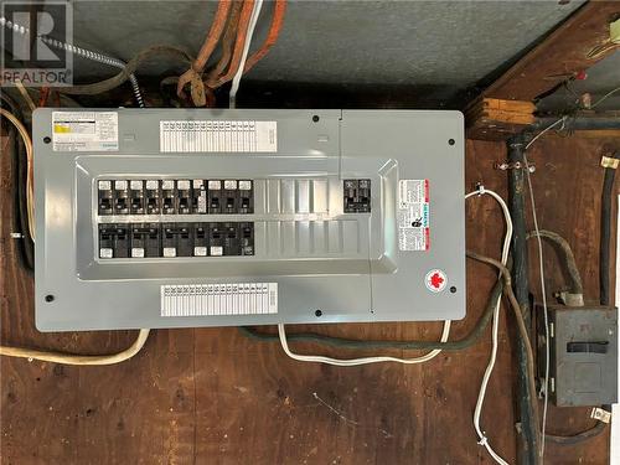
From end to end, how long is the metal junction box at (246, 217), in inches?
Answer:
27.4 inches
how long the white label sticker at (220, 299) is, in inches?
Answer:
7.4 inches
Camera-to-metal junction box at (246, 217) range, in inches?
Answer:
43.9 inches
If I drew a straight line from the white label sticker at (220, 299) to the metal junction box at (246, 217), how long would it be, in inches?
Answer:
5.5 inches
